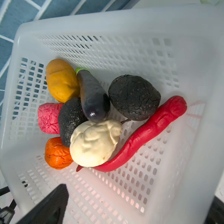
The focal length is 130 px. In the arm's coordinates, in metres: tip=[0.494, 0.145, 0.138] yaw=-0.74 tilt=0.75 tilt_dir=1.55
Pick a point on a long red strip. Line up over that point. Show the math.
Long red strip: at (144, 135)
Spot straight below the gripper: (165, 157)
Offset right in the picture ≈ -0.021 m
Offset up in the picture ≈ 0.031 m
Picture right, in the arm's axes = (cos(yaw), sin(yaw)) = (cos(-0.74), sin(-0.74)) = (0.738, -0.674)
Picture up, in the arm's axes = (-sin(yaw), cos(yaw)) = (0.674, 0.738)
Move = offset right * picture right + offset up * picture up = -0.021 * (0.738, -0.674) + 0.031 * (0.674, 0.738) = (0.005, 0.037) m
Goal = tip + move = (0.494, 0.145) + (0.005, 0.037) = (0.499, 0.182) m
Distance to move = sqrt(0.005^2 + 0.037^2) = 0.037 m
Already lined up (within 0.02 m)? 0.037 >= 0.02, so no
